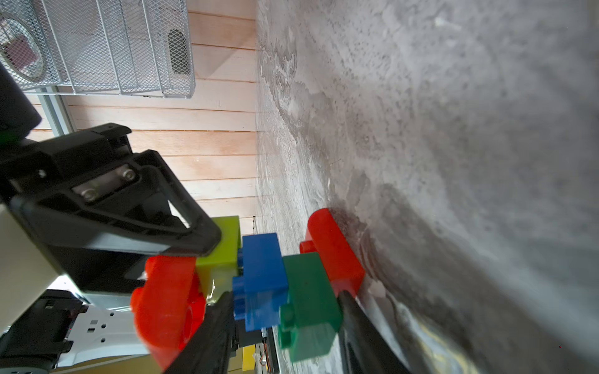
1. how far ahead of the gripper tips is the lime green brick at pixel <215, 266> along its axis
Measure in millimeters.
9 millimeters
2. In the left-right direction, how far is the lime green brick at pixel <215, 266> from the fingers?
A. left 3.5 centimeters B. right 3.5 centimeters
A.
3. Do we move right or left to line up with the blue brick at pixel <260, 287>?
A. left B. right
A.
